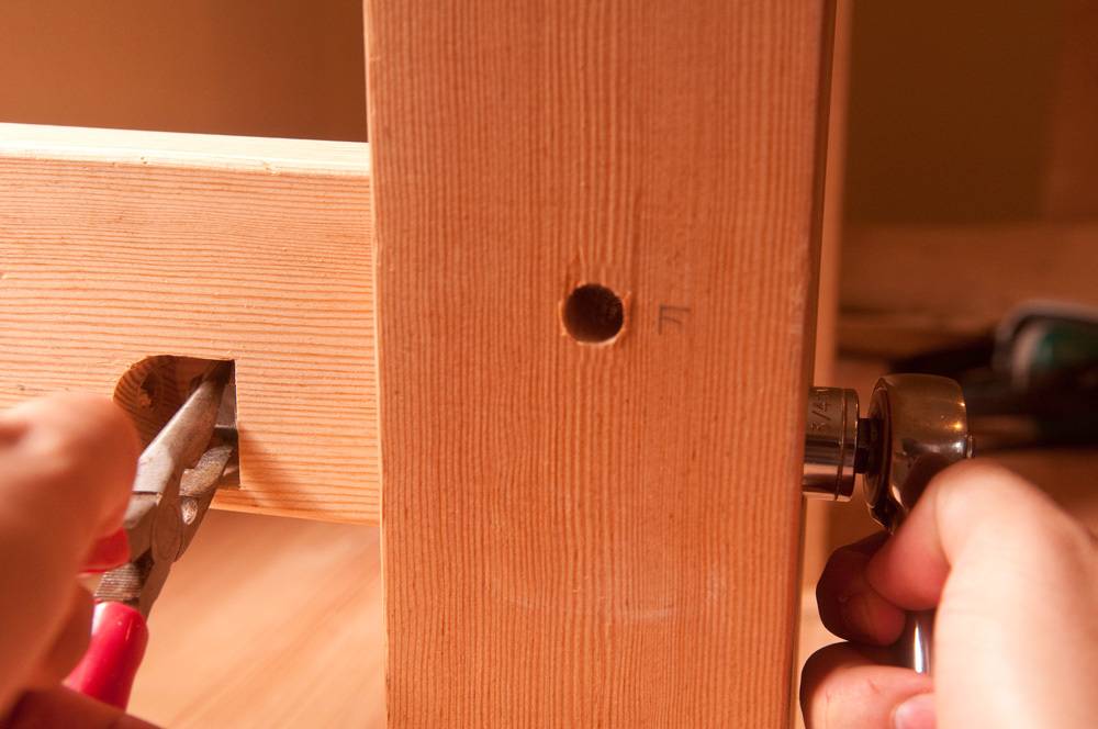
Q: In this image, is the mortise slot narrower than 10mm? Reply YES or NO.
A: NO
Q: So how far away from us is the mortise slot in this picture (millimetres)? Roughly is fine.
A: approximately 344mm
